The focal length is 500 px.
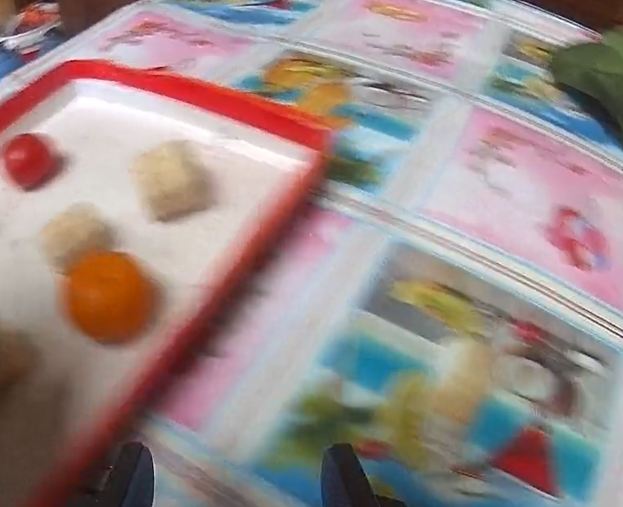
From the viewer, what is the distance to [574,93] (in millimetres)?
351

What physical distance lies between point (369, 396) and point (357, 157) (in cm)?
13.7

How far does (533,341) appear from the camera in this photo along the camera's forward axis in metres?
0.20

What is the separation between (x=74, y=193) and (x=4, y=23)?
1905mm

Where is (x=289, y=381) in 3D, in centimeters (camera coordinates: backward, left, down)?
(-18.0, 0.8, 4.7)

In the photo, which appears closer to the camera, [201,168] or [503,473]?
[503,473]

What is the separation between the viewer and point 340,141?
0.910 ft

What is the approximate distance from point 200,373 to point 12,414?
7.6 centimetres

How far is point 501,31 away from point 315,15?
0.16 metres

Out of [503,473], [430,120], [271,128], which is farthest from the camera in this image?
[430,120]

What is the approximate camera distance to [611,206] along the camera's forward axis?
0.858ft

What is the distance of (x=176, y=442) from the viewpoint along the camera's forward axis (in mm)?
161

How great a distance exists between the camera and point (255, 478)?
15.5cm

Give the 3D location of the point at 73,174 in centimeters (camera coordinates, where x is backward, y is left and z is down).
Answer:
(-25.0, 12.8, -4.7)

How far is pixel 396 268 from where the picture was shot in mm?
218

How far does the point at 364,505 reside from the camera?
0.09 meters

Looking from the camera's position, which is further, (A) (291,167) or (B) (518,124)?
(B) (518,124)

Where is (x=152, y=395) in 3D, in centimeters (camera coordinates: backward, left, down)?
(-17.3, 5.8, 5.2)

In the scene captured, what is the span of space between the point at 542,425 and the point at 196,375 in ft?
0.45

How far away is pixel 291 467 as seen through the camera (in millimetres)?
159

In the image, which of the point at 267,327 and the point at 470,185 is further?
the point at 470,185

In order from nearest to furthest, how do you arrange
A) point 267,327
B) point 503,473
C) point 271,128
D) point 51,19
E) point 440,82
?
point 503,473 < point 267,327 < point 271,128 < point 440,82 < point 51,19

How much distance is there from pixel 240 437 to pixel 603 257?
202 mm
